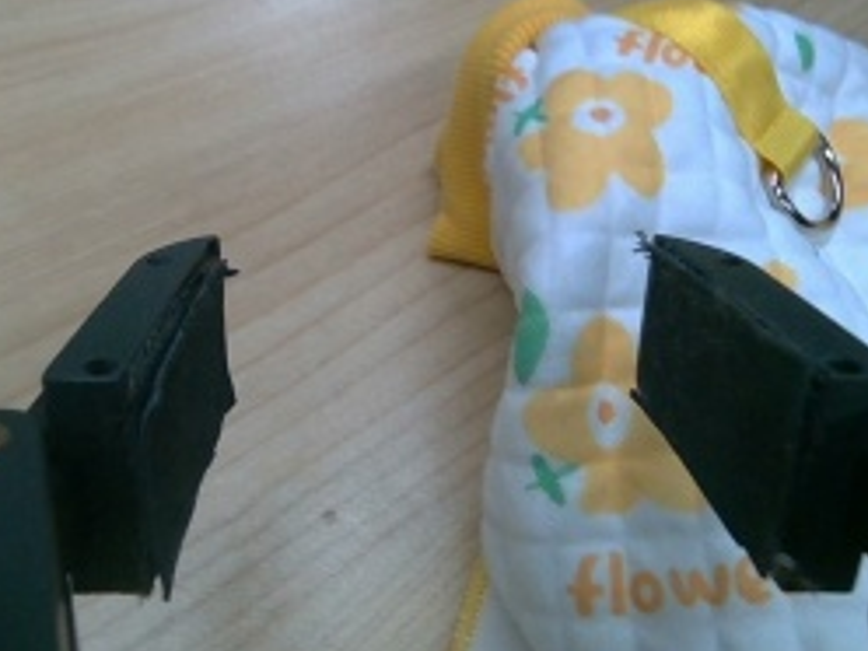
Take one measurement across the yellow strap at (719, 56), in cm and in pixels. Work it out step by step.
Physical span ≈ 4.0 cm
Endpoints: (665, 2), (811, 148)
Span in pixels = √((811 − 665)² + (148 − 2)²) = 206 px
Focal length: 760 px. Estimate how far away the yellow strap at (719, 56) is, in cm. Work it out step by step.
Depth = focal length × physical span ÷ span in pixels = 760 × 4.0 ÷ 206 = 14.8 cm
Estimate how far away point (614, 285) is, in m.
0.12
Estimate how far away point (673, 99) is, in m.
0.13
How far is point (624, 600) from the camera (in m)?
0.11
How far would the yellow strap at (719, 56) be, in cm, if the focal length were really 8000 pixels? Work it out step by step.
Depth = focal length × physical span ÷ span in pixels = 8000 × 4.0 ÷ 206 = 155.3 cm
